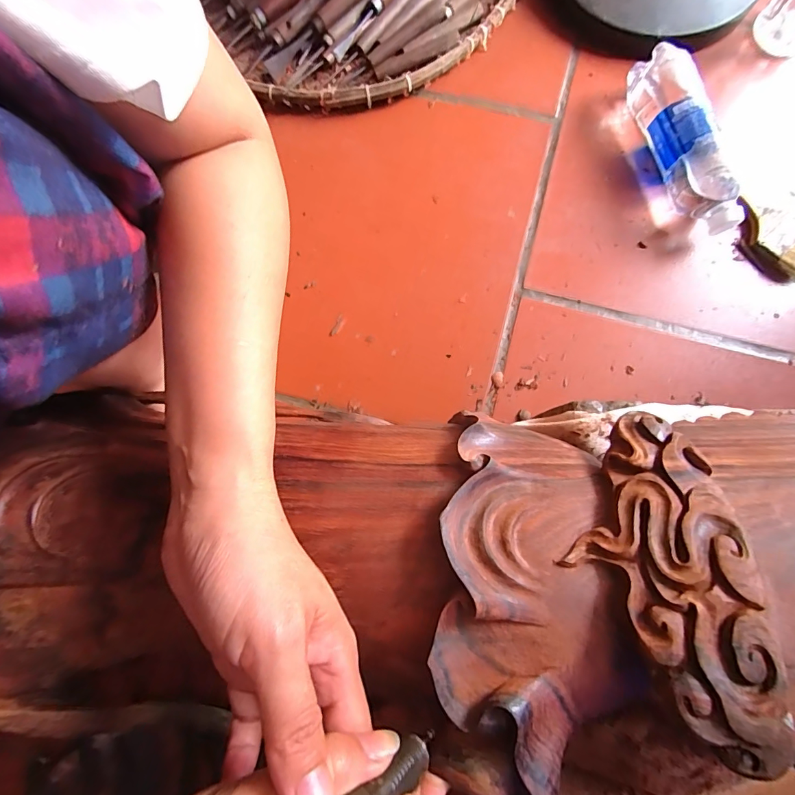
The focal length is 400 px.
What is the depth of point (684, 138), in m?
0.412
